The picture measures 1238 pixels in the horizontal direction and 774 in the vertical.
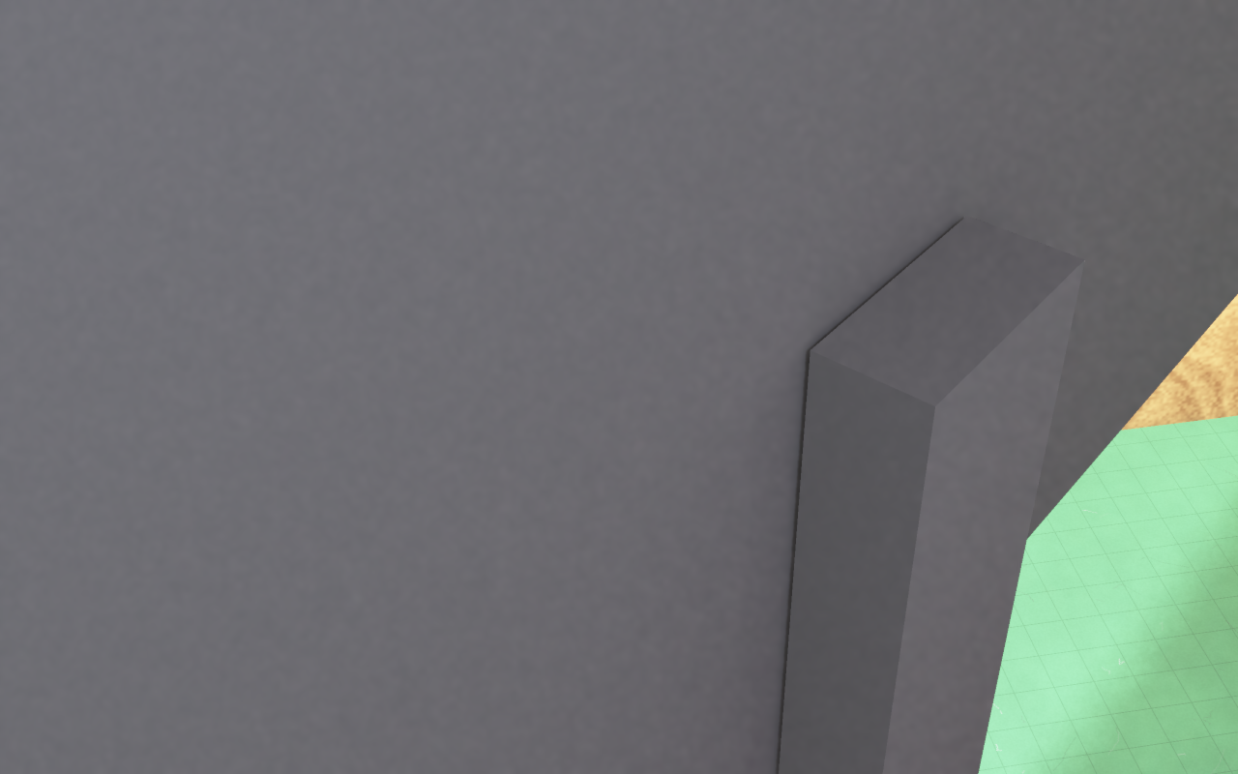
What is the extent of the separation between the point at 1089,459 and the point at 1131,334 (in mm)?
42

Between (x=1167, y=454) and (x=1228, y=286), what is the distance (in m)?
0.17

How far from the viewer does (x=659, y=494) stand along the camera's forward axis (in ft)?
0.81

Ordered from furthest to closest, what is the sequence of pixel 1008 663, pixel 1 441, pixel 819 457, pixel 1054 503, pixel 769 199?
pixel 1008 663
pixel 1054 503
pixel 819 457
pixel 769 199
pixel 1 441

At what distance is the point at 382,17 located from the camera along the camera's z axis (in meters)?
0.16

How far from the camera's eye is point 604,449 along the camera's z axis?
0.749ft

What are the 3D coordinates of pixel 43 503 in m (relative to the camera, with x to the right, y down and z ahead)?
(-0.056, 0.011, 0.148)

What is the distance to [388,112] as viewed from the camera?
0.538ft

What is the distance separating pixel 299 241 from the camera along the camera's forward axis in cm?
16.1

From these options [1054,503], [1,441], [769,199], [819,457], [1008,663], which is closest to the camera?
[1,441]

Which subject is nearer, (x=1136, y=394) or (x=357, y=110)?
(x=357, y=110)

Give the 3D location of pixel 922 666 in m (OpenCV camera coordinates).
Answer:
(0.061, 0.056, 0.309)

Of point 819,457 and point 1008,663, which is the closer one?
point 819,457

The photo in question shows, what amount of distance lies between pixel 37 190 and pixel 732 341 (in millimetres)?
133

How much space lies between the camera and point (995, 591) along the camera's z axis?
0.33 meters

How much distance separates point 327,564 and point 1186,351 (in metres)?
0.39

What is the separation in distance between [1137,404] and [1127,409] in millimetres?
10

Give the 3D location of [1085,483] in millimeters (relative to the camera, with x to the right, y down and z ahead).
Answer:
(198, 41, 650)

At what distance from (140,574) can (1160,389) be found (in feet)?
2.48

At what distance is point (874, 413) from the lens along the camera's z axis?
0.871 ft

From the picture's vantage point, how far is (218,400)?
161mm

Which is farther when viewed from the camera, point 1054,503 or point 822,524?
point 1054,503

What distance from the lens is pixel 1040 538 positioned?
625mm
